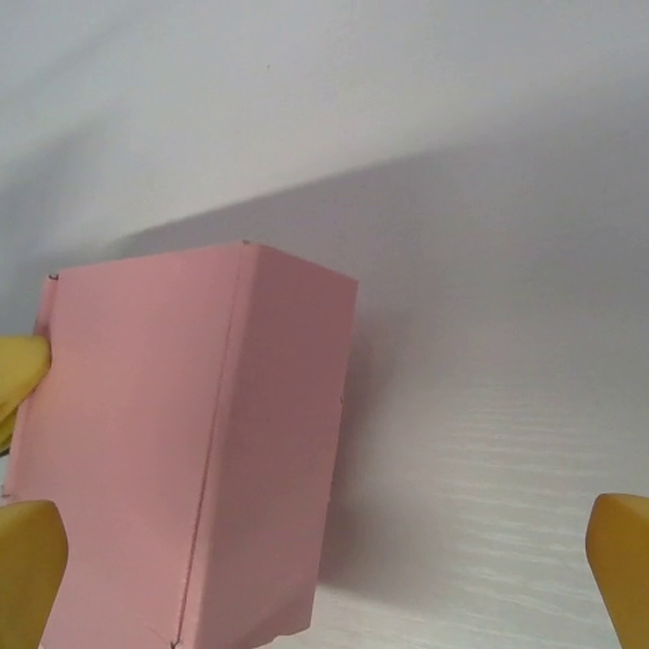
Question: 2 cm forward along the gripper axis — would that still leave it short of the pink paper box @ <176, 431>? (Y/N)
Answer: Y

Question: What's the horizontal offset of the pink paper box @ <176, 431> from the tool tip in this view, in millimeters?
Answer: 38 mm to the left

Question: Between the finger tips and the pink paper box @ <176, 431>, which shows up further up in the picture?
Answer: the pink paper box @ <176, 431>

